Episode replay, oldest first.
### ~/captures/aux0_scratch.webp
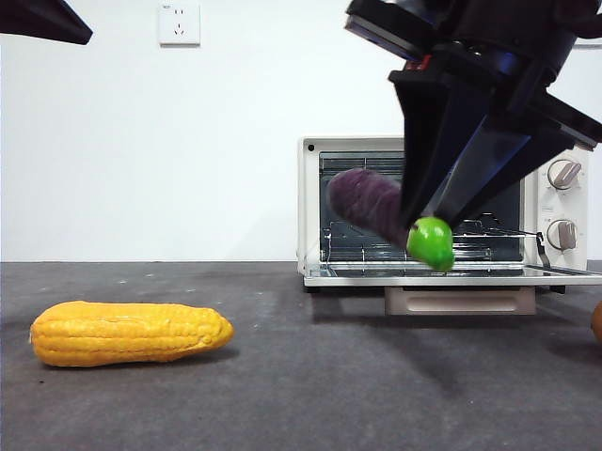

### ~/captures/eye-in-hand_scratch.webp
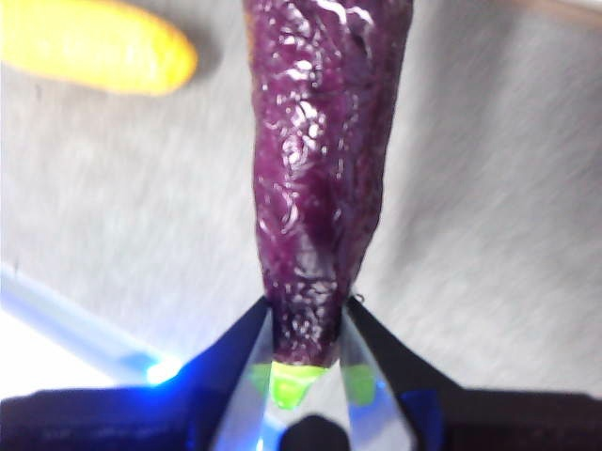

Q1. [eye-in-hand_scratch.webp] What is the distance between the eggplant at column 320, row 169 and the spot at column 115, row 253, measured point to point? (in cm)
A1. They're about 20.5 cm apart.

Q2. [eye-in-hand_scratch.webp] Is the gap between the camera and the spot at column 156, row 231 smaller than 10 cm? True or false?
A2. false

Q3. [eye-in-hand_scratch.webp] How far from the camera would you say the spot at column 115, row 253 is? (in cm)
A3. 26.3 cm, roughly.

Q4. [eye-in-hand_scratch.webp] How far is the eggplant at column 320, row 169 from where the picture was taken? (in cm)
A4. I'd say 10.1 cm.

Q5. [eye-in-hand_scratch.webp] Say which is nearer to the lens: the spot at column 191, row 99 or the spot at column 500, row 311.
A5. The nearer one is the spot at column 500, row 311.

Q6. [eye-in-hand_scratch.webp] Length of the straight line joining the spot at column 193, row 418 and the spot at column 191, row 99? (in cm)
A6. Best guess: 20.9 cm.

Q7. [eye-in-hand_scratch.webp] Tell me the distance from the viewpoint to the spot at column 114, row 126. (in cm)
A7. Roughly 25.9 cm from the viewpoint.

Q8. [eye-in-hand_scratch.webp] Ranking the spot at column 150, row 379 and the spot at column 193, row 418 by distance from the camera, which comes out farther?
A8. I think the spot at column 150, row 379.

